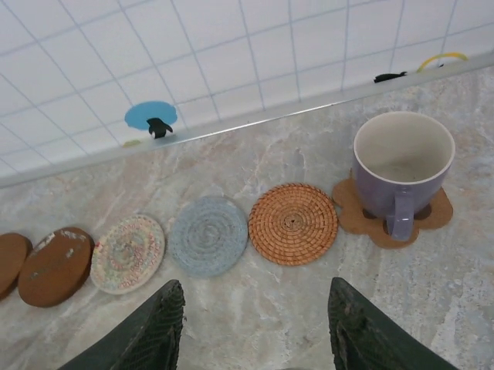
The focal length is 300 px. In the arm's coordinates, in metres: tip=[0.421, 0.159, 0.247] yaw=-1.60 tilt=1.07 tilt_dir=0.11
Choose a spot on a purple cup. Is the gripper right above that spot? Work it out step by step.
Purple cup: pixel (401, 165)
Spot straight below the gripper: (318, 359)
Gap right in the picture ≈ 0.122 m
Gap up in the picture ≈ 0.195 m
Picture right, in the arm's axes = (cos(yaw), sin(yaw)) = (cos(-1.60), sin(-1.60)) = (-0.029, -1.000)
Picture up, in the arm's axes = (-sin(yaw), cos(yaw)) = (1.000, -0.029)
Move = gap right × picture right + gap up × picture up = 0.122 × (-0.029, -1.000) + 0.195 × (1.000, -0.029) = (0.191, -0.128) m
New position = tip + move = (0.421, 0.159) + (0.191, -0.128) = (0.612, 0.031) m
Distance to move = √(0.191² + (-0.128)²) = 0.230 m
Lined up (within 0.02 m)? 0.230 ≥ 0.02, so no
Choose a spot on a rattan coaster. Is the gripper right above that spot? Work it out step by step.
Rattan coaster: pixel (293, 223)
Spot straight below the gripper: (318, 359)
Gap right in the picture ≈ -0.011 m
Gap up in the picture ≈ 0.141 m
Picture right, in the arm's axes = (cos(yaw), sin(yaw)) = (cos(-1.60), sin(-1.60)) = (-0.029, -1.000)
Picture up, in the arm's axes = (-sin(yaw), cos(yaw)) = (1.000, -0.029)
Move = gap right × picture right + gap up × picture up = -0.011 × (-0.029, -1.000) + 0.141 × (1.000, -0.029) = (0.141, 0.007) m
New position = tip + move = (0.421, 0.159) + (0.141, 0.007) = (0.562, 0.166) m
Distance to move = √(0.141² + 0.007²) = 0.141 m
Lined up (within 0.02 m)? 0.141 ≥ 0.02, so no
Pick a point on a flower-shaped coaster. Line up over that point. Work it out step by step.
Flower-shaped coaster: pixel (356, 218)
Spot straight below the gripper: (318, 359)
Gap right in the picture ≈ 0.061 m
Gap up in the picture ≈ 0.138 m
Picture right, in the arm's axes = (cos(yaw), sin(yaw)) = (cos(-1.60), sin(-1.60)) = (-0.029, -1.000)
Picture up, in the arm's axes = (-sin(yaw), cos(yaw)) = (1.000, -0.029)
Move = gap right × picture right + gap up × picture up = 0.061 × (-0.029, -1.000) + 0.138 × (1.000, -0.029) = (0.136, -0.065) m
New position = tip + move = (0.421, 0.159) + (0.136, -0.065) = (0.557, 0.094) m
Distance to move = √(0.136² + (-0.065)²) = 0.151 m
Lined up to begin with (within 0.02 m)? 0.151 ≥ 0.02, so no
